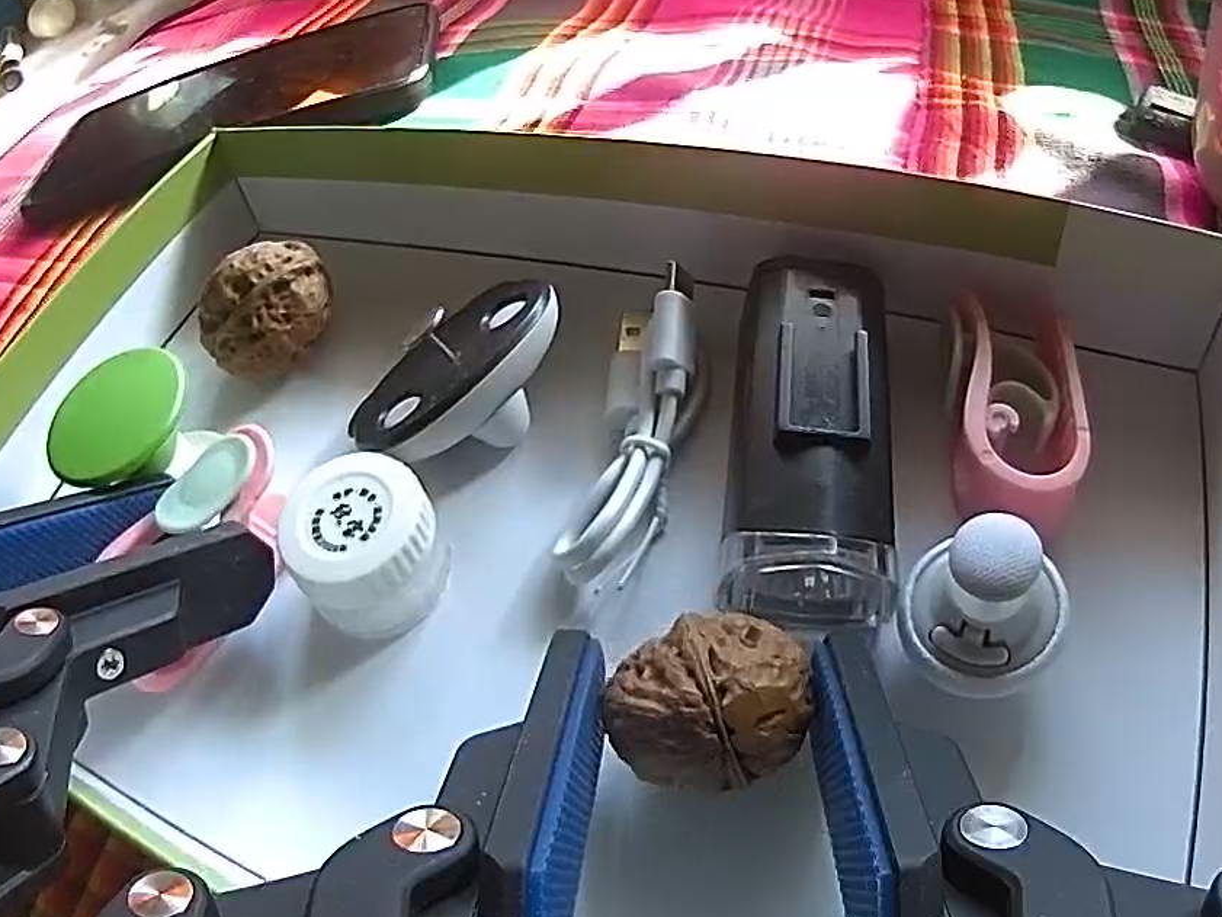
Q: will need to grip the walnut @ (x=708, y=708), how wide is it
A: I'd estimate 1.0 inches.
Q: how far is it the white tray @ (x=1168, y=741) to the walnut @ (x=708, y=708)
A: About 3.0 inches.
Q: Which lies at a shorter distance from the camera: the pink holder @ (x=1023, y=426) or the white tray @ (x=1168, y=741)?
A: Closer: the white tray
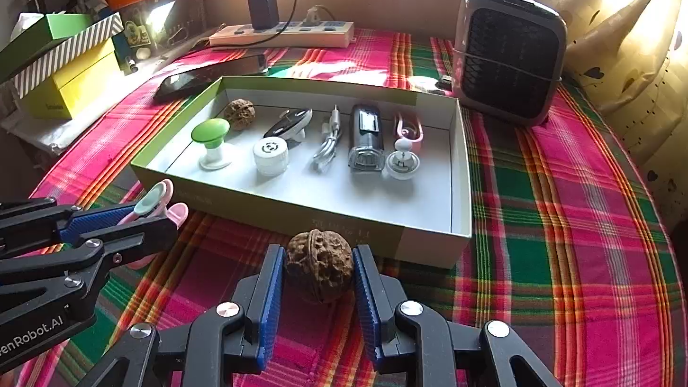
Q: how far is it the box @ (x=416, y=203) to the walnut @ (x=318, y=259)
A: About 4.5 inches.
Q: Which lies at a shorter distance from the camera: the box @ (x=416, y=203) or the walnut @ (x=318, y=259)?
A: Closer: the walnut
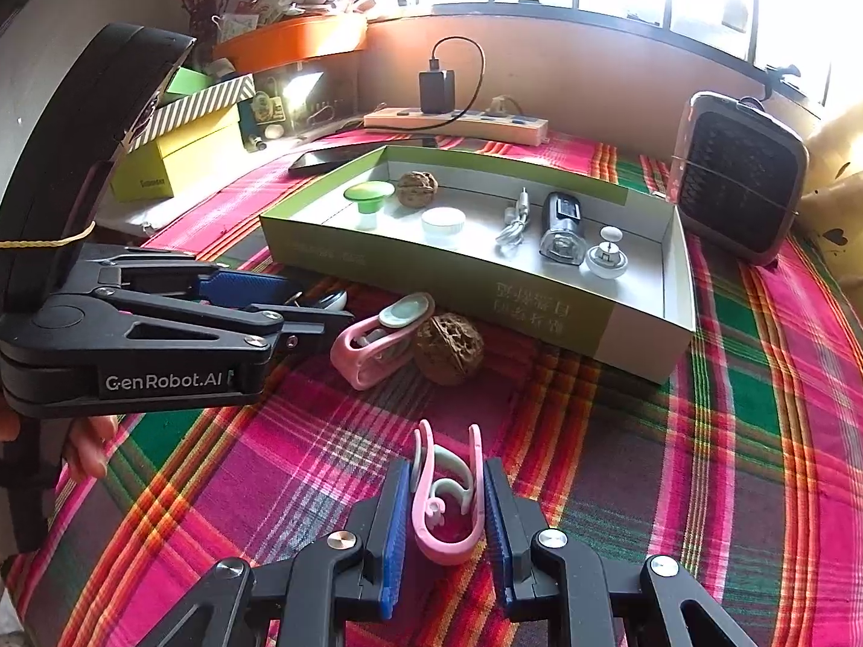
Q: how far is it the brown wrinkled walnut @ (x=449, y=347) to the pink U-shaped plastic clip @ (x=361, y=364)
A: About 1.3 inches.
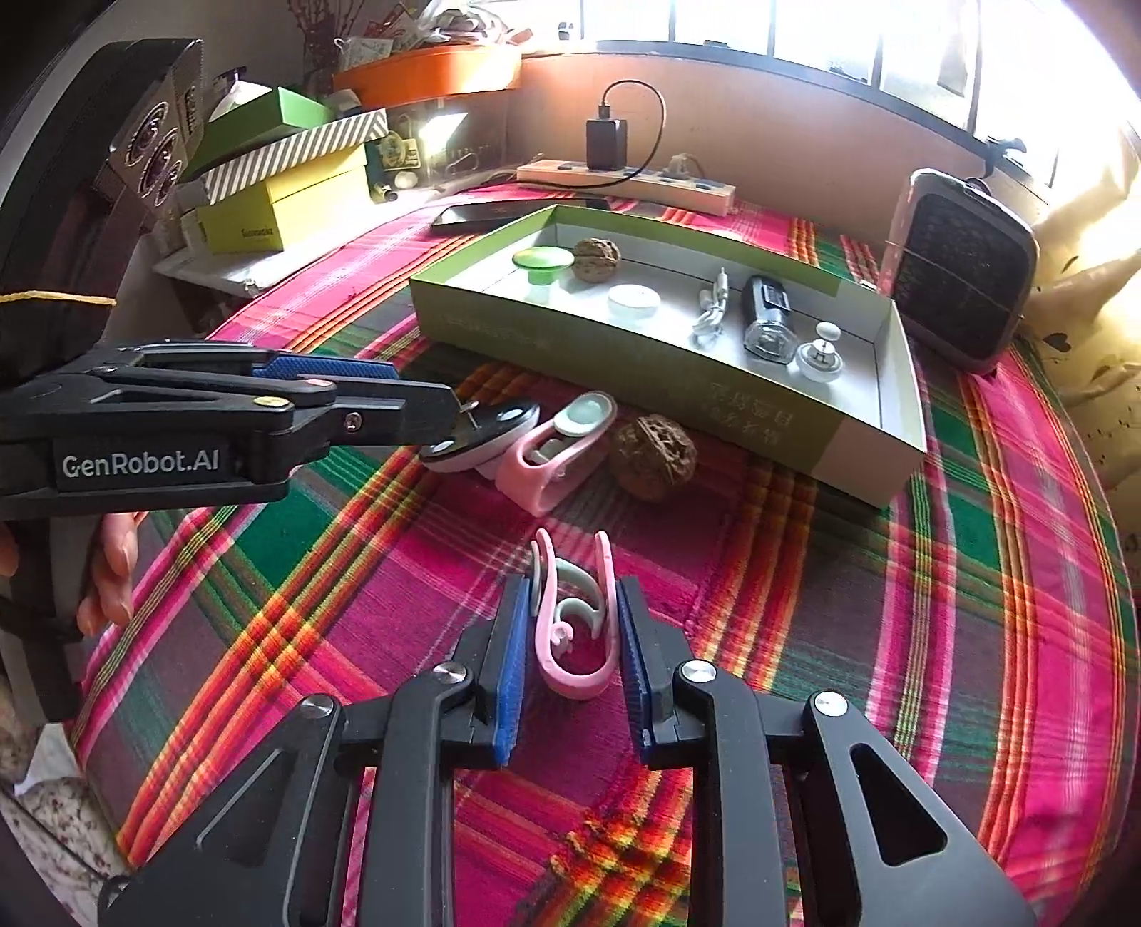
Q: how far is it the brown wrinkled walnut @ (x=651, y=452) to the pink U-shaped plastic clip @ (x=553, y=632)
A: About 2.5 inches.
